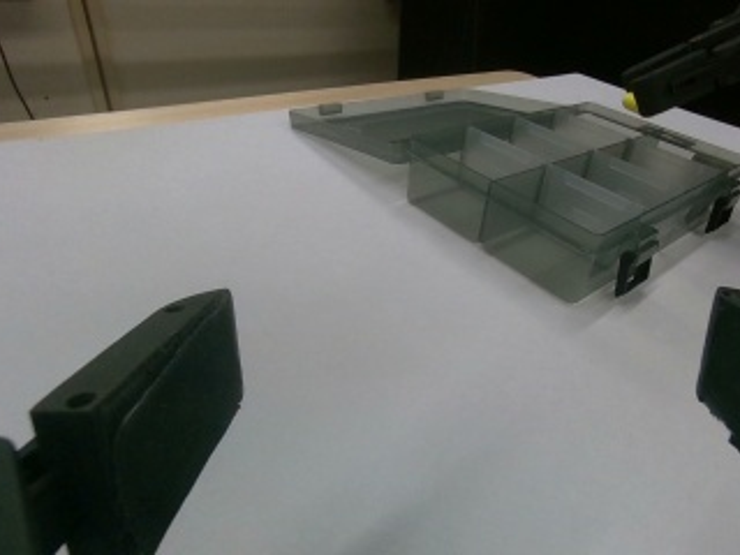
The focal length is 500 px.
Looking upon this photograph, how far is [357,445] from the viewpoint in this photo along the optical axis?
170 millimetres

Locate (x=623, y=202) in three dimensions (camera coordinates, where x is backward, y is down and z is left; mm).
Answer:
(-243, -38, -129)

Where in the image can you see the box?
(572, 209)

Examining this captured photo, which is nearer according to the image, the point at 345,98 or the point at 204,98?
the point at 345,98

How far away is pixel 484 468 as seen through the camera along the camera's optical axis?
6.48 inches

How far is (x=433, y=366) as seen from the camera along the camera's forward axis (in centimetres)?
20.1

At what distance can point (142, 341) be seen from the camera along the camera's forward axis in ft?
0.248

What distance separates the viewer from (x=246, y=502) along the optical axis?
153mm

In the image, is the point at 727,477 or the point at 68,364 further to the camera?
the point at 68,364

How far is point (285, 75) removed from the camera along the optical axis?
5.560 ft

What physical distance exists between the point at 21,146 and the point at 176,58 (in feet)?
4.152

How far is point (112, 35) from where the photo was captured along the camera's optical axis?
1.317 m

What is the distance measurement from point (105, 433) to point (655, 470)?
0.573 feet

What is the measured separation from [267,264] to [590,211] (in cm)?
17.0

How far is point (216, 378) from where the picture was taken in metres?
0.087

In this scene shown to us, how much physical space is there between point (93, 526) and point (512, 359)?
0.562 ft

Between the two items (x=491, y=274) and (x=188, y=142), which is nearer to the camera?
(x=491, y=274)

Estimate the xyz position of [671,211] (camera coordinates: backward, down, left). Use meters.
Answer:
(-0.250, -0.035, -0.160)
